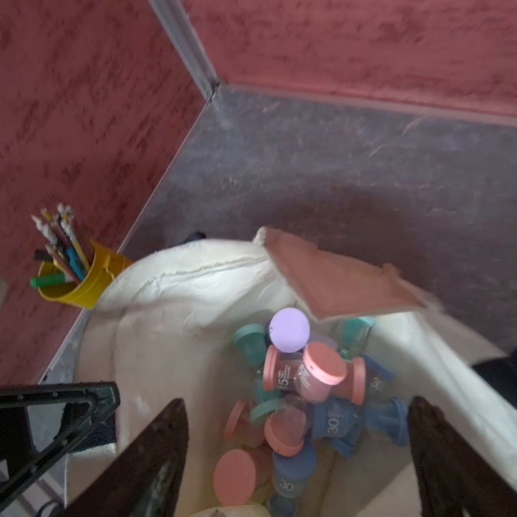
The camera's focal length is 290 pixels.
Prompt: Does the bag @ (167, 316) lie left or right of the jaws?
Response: left

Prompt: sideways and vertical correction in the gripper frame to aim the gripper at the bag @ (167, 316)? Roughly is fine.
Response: left 12 centimeters, down 8 centimeters

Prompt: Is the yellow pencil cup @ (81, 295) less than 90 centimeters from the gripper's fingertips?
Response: yep

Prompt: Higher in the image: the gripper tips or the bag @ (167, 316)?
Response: the bag @ (167, 316)

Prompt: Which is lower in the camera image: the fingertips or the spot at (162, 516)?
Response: the spot at (162, 516)

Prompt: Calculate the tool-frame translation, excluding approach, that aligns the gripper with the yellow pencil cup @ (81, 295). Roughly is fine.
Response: left 29 centimeters, down 13 centimeters

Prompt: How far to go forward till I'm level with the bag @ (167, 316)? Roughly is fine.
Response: about 16 centimeters

